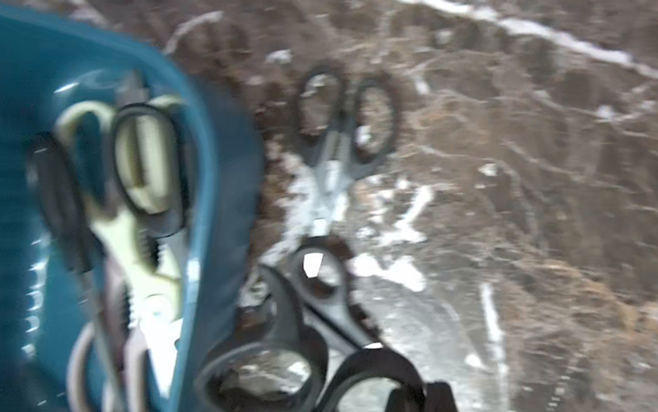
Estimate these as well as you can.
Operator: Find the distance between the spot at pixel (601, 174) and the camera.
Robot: 175 mm
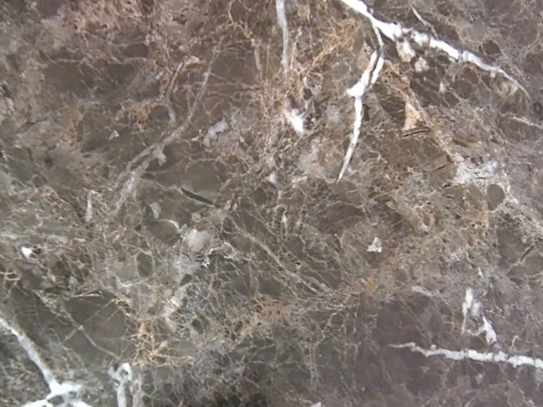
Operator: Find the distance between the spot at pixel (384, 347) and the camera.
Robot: 265 mm
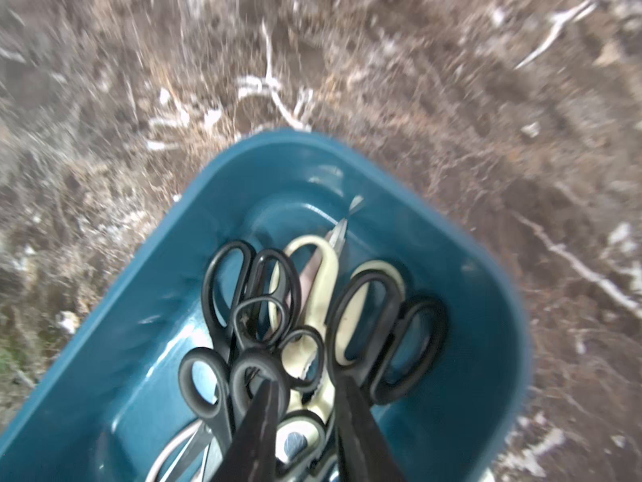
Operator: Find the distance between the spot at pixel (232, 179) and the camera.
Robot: 130 mm
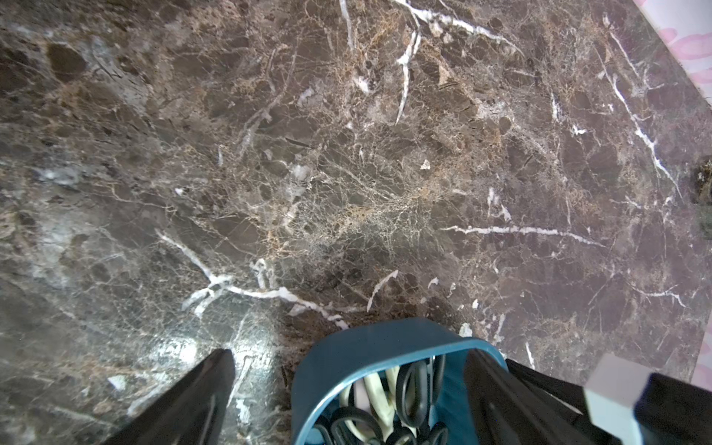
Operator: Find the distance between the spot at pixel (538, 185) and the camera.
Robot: 275 mm
